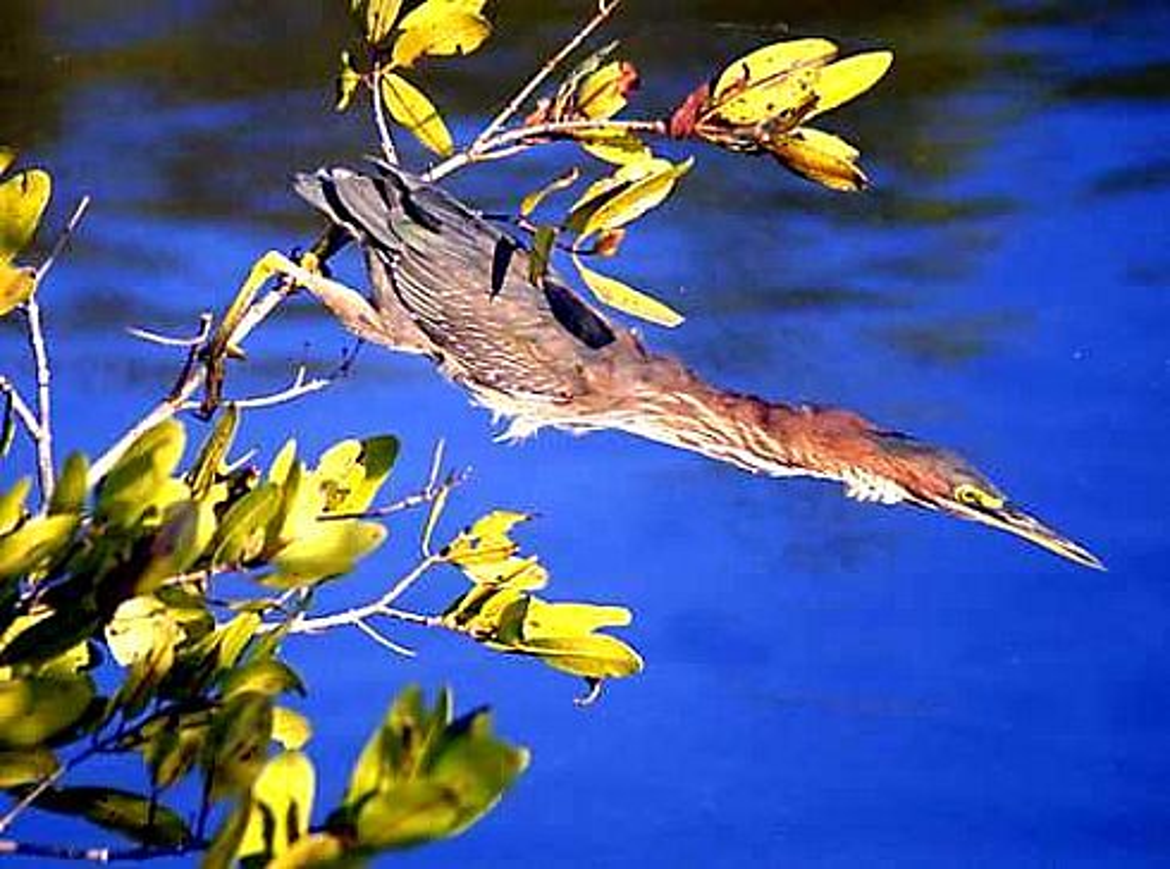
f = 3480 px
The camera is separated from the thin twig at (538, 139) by 5.5 ft.
